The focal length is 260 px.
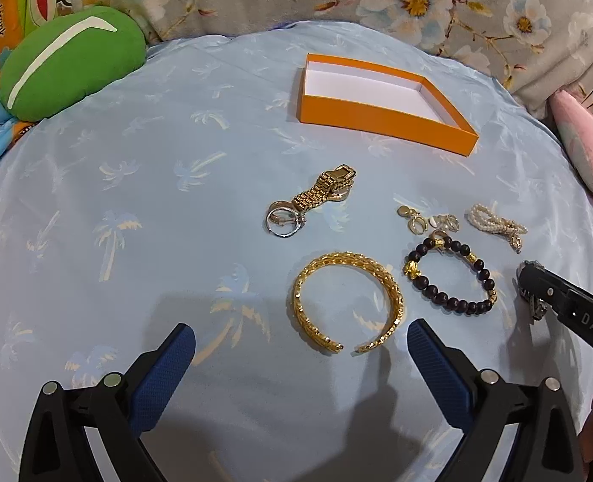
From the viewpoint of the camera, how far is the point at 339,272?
149mm

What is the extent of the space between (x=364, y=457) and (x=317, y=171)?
7.60 inches

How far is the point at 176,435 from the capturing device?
0.087m

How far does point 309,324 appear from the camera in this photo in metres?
0.123

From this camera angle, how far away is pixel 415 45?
0.453m

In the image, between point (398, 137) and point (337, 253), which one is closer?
point (337, 253)

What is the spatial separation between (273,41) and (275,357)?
0.547 meters

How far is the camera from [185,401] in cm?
9.9

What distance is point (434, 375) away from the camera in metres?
0.079

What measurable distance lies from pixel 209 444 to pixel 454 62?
0.794m

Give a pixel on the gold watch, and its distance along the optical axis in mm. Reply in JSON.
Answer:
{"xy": [315, 199], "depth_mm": 176}

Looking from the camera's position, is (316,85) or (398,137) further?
(316,85)

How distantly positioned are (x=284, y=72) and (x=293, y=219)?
30.5 cm

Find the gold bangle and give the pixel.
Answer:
(347, 303)

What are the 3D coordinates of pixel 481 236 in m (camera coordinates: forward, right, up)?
(0.179, 0.154, 0.004)

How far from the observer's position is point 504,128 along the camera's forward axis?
0.340 metres

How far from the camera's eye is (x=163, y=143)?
21.5 centimetres

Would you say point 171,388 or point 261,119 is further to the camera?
point 261,119

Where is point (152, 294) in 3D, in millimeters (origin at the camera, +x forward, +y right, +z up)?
(129, -81, -29)
